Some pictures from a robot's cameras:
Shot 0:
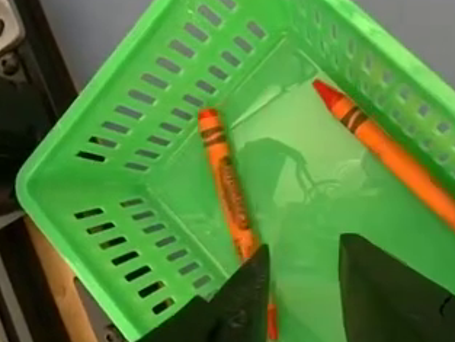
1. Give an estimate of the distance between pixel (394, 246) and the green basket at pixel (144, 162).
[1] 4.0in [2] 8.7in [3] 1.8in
1
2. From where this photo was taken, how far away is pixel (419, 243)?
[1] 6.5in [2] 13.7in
1
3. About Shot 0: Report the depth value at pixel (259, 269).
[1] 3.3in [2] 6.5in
1
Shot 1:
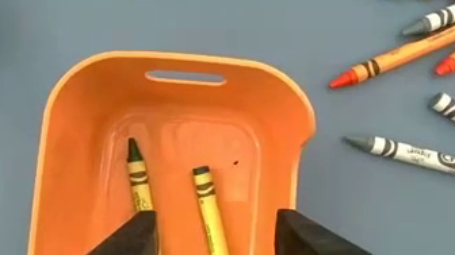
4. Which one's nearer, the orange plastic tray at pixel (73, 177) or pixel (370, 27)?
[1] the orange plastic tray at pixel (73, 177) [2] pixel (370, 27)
1
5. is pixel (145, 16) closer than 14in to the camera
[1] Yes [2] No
1
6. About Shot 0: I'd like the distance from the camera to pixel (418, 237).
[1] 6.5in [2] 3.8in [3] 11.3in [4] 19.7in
1
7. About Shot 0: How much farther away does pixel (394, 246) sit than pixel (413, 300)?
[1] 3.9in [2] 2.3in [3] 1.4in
1
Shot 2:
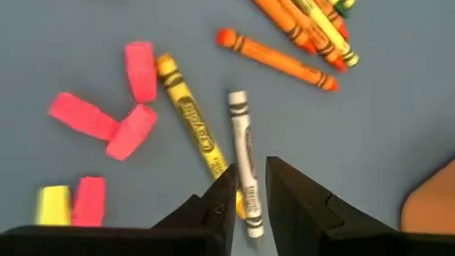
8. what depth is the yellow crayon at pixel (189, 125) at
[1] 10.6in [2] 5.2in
2
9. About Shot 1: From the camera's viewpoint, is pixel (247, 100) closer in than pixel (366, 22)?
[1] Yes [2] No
1
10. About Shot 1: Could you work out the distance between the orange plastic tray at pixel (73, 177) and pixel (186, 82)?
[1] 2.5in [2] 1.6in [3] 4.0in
1
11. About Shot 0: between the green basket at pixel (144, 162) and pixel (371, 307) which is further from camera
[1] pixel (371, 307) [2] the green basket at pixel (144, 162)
2
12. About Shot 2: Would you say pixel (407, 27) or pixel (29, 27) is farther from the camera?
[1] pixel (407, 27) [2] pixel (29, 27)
1
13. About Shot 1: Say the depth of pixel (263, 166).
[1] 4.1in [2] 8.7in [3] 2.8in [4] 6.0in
2
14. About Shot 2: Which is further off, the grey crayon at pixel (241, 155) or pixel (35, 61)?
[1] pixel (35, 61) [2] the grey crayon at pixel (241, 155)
2
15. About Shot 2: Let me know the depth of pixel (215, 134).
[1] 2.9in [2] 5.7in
2
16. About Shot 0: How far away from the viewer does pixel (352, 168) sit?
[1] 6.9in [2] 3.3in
1
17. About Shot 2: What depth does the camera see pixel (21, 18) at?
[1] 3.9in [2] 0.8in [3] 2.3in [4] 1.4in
1
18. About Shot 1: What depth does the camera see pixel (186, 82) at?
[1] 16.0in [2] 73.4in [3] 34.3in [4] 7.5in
4
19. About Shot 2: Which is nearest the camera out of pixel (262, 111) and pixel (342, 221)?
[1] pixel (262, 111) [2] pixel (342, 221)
2
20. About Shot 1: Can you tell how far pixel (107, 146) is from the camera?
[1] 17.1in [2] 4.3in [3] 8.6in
3
